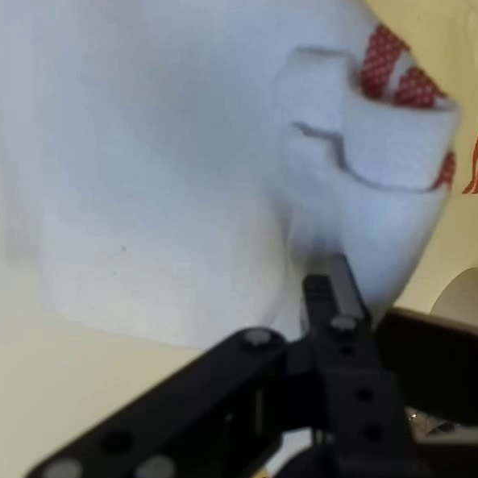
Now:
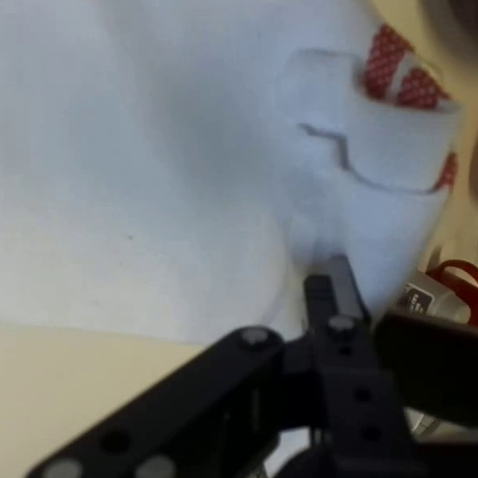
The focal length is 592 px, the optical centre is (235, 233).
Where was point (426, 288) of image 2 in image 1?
out of view
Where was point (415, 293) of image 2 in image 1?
out of view
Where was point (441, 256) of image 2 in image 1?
out of view
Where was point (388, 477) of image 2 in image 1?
on the gripper
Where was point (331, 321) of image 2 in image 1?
on the gripper
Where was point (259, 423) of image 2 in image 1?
on the gripper
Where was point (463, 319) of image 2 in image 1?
out of view
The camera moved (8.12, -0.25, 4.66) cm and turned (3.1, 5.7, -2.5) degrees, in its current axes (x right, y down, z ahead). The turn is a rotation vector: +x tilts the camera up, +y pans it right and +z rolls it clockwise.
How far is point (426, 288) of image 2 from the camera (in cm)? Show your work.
In image 1: out of view, so can't triangulate
Estimated depth ≈ 51.2 cm
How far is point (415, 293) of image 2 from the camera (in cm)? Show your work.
In image 1: out of view, so can't triangulate
Estimated depth ≈ 51.6 cm
